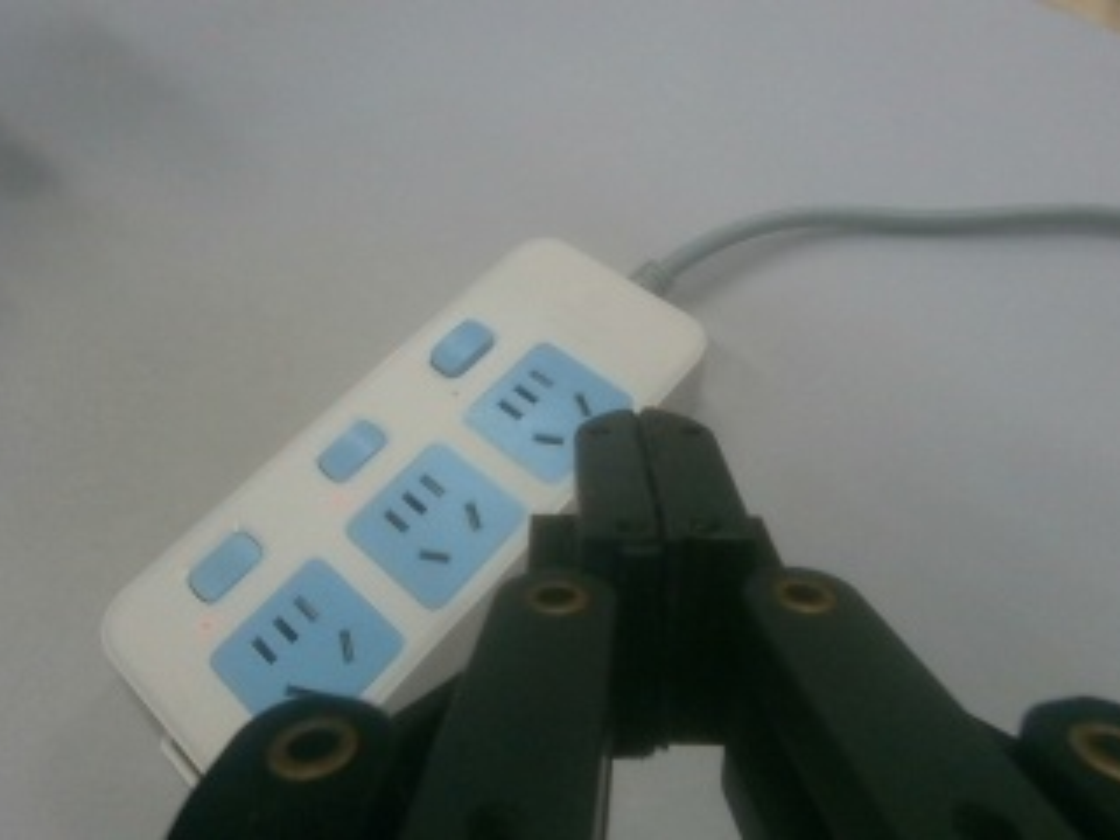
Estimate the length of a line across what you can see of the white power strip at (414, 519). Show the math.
Actual span ≈ 16.7 cm
Endpoints: (168, 734), (664, 301)
Span in pixels = √((664 - 168)² + (734 - 301)²) = 658 px
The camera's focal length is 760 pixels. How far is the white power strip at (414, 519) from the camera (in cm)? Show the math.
Depth = focal length × actual span / span in pixels = 760 × 16.7 / 658 = 19.3 cm
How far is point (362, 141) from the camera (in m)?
0.32
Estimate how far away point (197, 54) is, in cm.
35.2
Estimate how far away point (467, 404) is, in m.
0.21
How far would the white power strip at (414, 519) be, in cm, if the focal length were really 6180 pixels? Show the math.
Depth = focal length × actual span / span in pixels = 6180 × 16.7 / 658 = 156.8 cm
